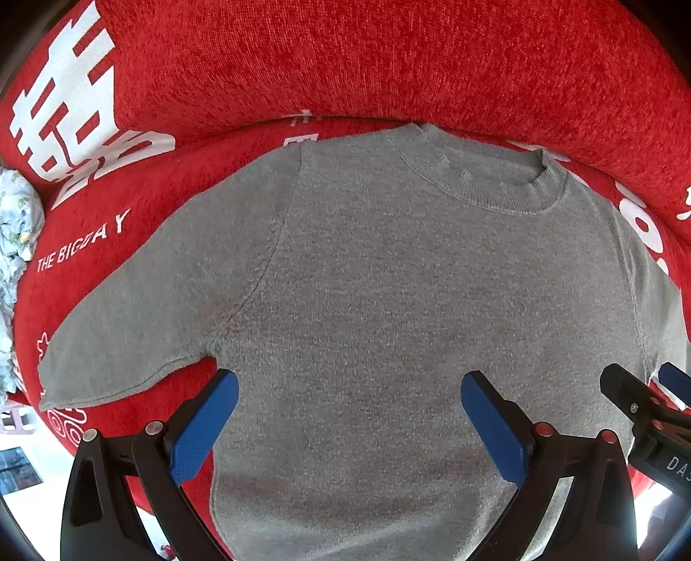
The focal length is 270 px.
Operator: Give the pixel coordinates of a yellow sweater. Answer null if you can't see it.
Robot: null
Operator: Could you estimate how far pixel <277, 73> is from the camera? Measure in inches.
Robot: 5.4 in
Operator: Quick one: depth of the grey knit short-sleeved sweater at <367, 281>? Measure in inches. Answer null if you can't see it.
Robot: 6.2 in
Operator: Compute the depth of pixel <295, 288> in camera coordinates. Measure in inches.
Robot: 6.4 in
